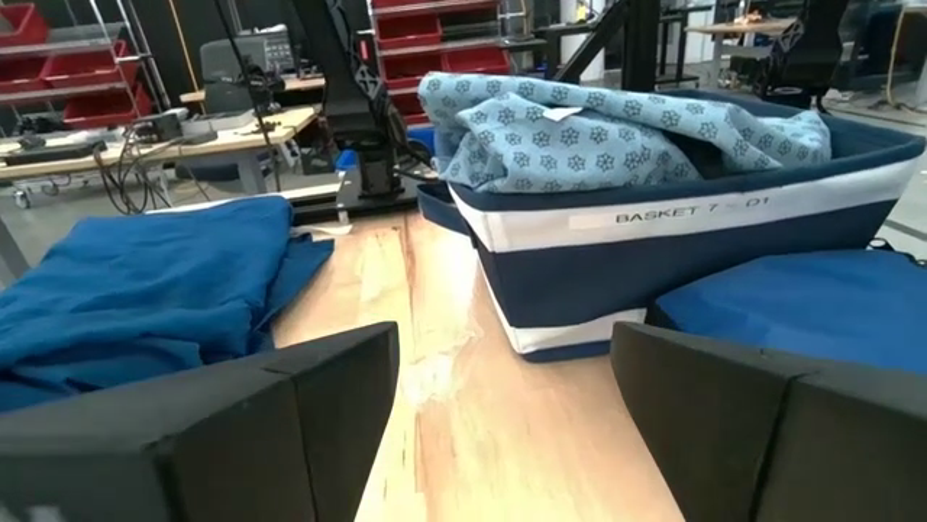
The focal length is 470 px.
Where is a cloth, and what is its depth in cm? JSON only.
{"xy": [507, 151], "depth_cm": 22.2}
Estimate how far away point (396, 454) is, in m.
0.277
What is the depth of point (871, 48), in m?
3.513
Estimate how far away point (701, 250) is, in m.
0.261
